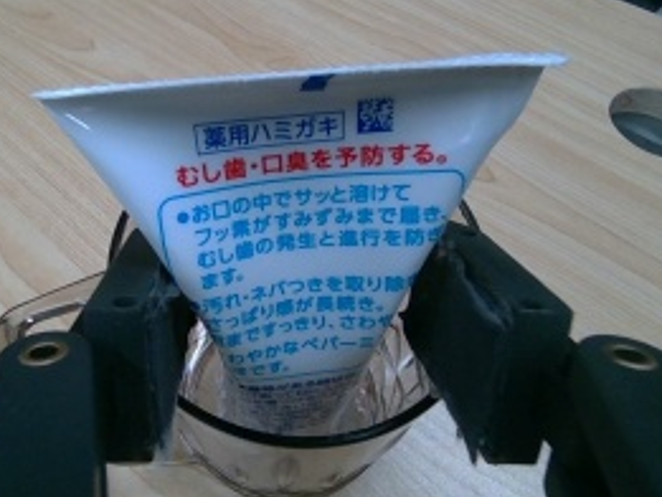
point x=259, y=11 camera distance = 317 mm
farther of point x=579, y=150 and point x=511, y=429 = point x=579, y=150
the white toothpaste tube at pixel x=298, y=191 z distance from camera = 72 mm
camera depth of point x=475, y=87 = 68 mm
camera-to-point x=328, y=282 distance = 80 mm
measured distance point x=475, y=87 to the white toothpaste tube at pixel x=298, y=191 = 25 mm
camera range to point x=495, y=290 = 81 mm
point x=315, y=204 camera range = 73 mm
